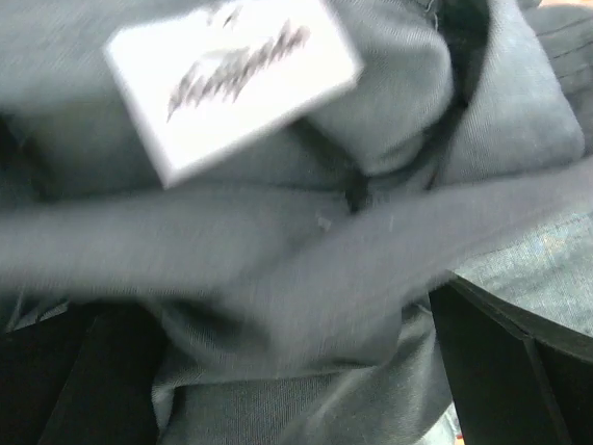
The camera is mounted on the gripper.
Input: Which is the far one, the spot at x=71, y=111 or the spot at x=341, y=417?
Options: the spot at x=71, y=111 | the spot at x=341, y=417
Output: the spot at x=341, y=417
Input: Find the depth of the spot at x=113, y=321.
Options: 11.0 inches | 2.1 inches | 6.3 inches | 3.6 inches
Output: 3.6 inches
Input: What's the depth of the spot at x=14, y=322 in this frame?
Options: 15.8 inches | 7.8 inches | 3.8 inches
Output: 3.8 inches
Input: Depth to the spot at x=84, y=118, please.
Options: 3.3 inches | 16.0 inches | 7.3 inches
Output: 3.3 inches
Input: The spot at x=518, y=228 — depth?
Options: 2.5 inches | 3.7 inches
Output: 3.7 inches
Input: How far would I have to move to get from the spot at x=30, y=180 to the spot at x=71, y=111 in a straight line? [inches]
Output: 0.8 inches.
